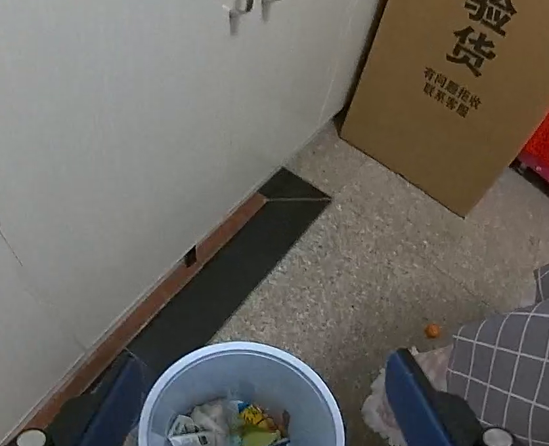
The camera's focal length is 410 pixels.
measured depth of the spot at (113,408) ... 3 in
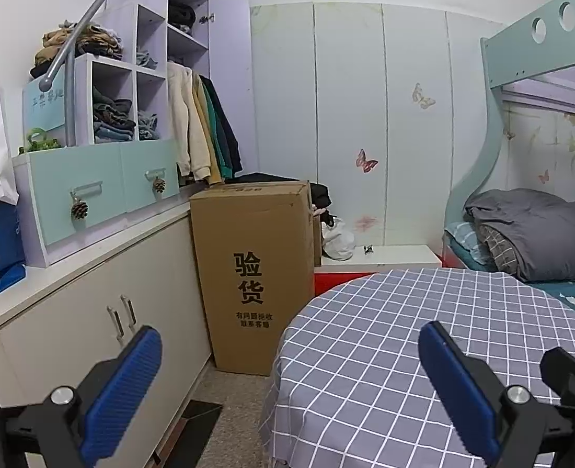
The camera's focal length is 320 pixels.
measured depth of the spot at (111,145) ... 35 in
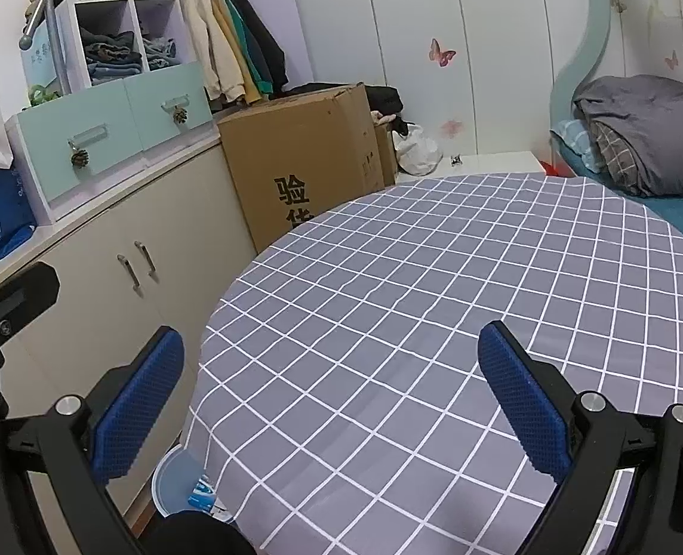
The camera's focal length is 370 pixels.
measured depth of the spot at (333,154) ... 44 in
